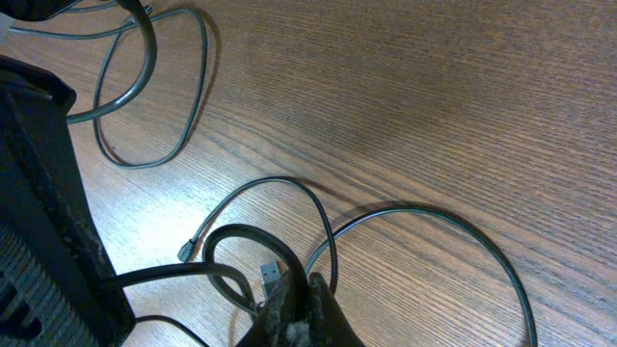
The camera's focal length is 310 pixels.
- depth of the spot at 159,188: 11.2in
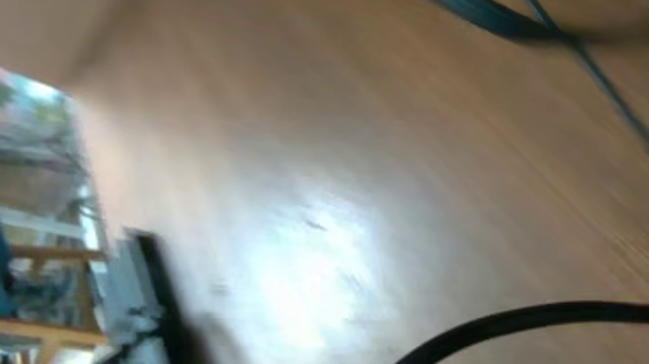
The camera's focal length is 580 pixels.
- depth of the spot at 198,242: 17.6in
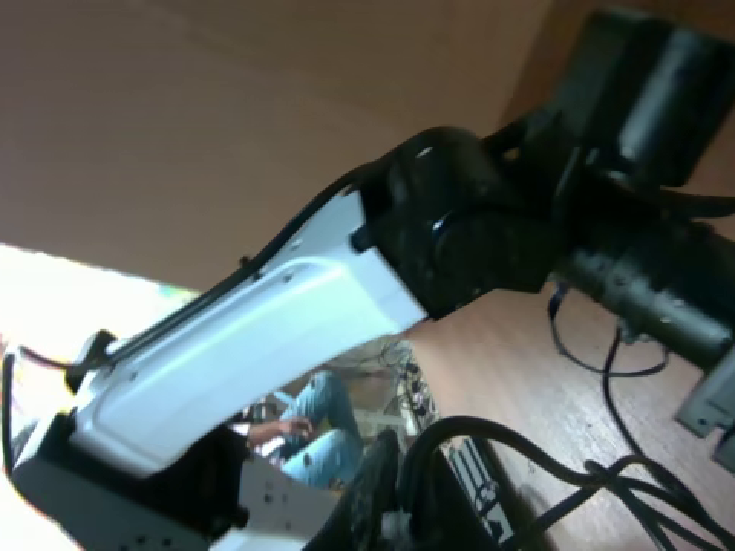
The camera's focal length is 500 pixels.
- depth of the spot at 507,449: 23.4in
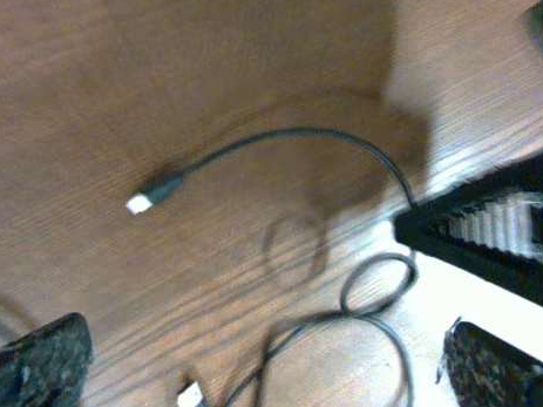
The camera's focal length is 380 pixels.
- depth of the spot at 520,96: 10.2in
